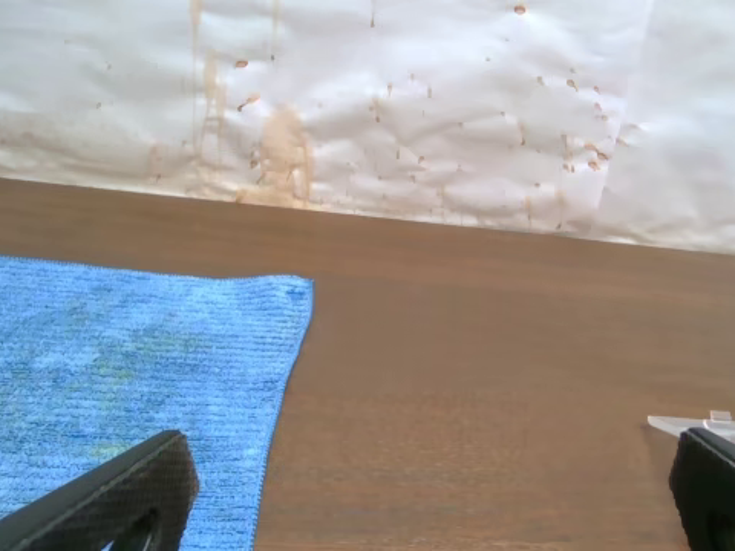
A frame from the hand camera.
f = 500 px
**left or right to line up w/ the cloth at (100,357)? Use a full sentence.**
To line up with the cloth at (100,357), the gripper must shift left.

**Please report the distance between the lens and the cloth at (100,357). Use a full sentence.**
The cloth at (100,357) lies at roughly 341mm from the camera.

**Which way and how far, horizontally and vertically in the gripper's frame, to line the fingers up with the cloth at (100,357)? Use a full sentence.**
To line the gripper up with the cloth at (100,357) in its own frame, it should move 236mm left and 128mm down.

